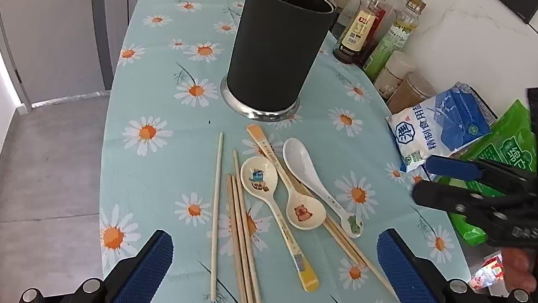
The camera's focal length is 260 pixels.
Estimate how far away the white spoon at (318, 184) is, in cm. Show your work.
True span ≈ 14.2 cm
Edges: (285, 142), (358, 237)
Span in the image = sqrt((358 - 285)^2 + (237 - 142)^2) = 120 px
Depth = focal length * true span / span in the image = 260 * 14.2 / 120 = 30.8 cm
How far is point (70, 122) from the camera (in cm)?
115.2
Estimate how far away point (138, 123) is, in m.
0.285
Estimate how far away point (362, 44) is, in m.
0.477
